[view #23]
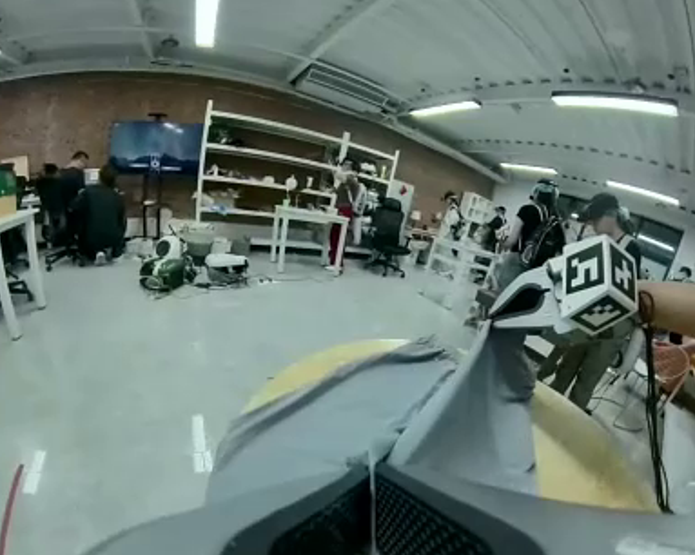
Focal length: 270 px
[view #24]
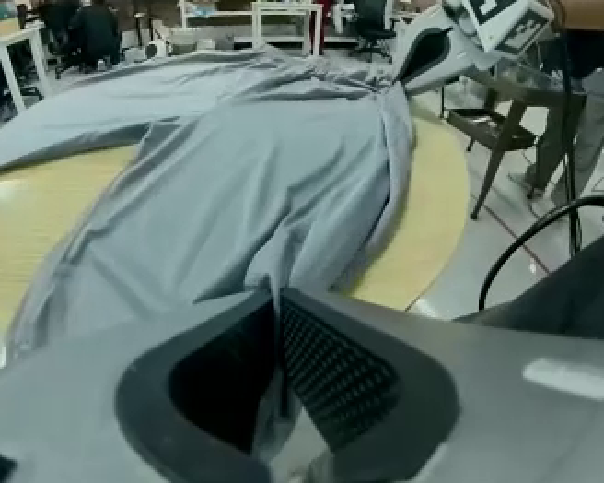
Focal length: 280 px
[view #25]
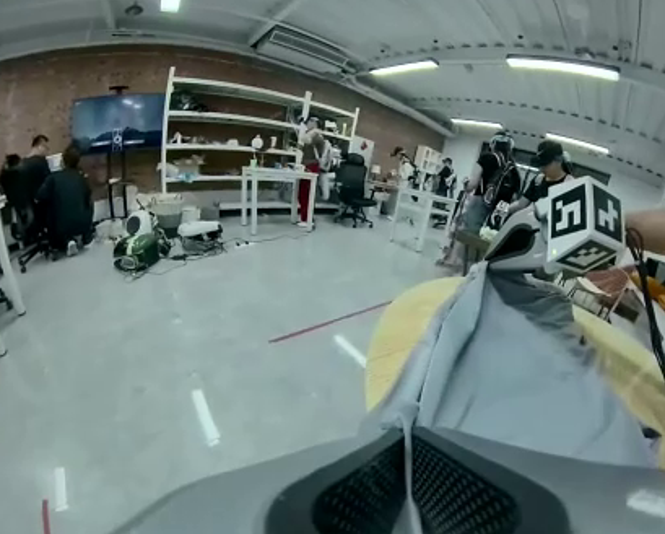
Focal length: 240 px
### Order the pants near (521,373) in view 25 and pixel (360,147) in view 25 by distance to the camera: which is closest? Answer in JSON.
{"result": "pants near (521,373) in view 25"}

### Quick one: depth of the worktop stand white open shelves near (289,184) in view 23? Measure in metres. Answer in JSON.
{"result_m": 3.44}

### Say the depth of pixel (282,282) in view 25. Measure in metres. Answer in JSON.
{"result_m": 2.00}

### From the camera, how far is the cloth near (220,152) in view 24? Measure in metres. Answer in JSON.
{"result_m": 0.23}

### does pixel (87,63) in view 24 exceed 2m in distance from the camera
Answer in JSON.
{"result": true}

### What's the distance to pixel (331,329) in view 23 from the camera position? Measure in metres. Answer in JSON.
{"result_m": 2.14}

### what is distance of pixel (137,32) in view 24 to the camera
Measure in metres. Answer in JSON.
{"result_m": 2.97}

